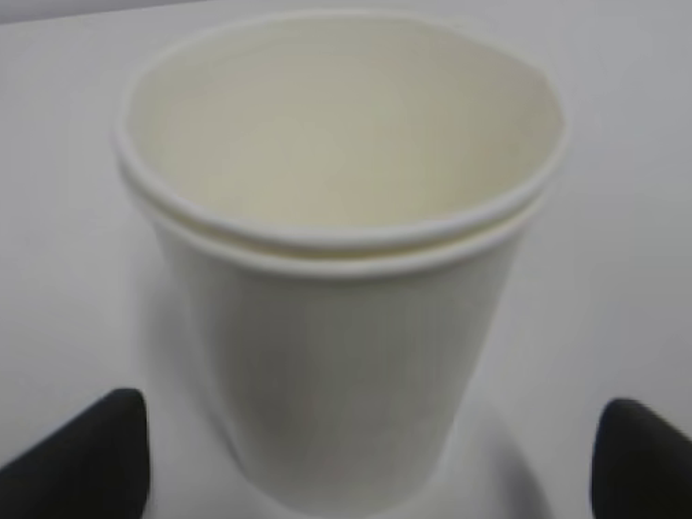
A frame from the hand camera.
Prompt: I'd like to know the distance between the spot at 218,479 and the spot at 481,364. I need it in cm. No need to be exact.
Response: That's roughly 7cm.

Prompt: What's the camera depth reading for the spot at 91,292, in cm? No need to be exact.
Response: Its depth is about 19cm.

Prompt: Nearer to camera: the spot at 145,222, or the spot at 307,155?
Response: The spot at 307,155 is closer.

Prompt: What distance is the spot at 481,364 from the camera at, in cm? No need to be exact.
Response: 17cm, roughly.

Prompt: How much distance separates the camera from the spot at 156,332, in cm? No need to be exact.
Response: The camera is 18cm from the spot at 156,332.

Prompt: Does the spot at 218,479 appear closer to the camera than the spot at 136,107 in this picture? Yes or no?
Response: no

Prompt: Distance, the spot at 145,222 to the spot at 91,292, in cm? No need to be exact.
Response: My estimate is 3cm.

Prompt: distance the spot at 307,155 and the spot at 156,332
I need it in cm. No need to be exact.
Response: That's roughly 7cm.

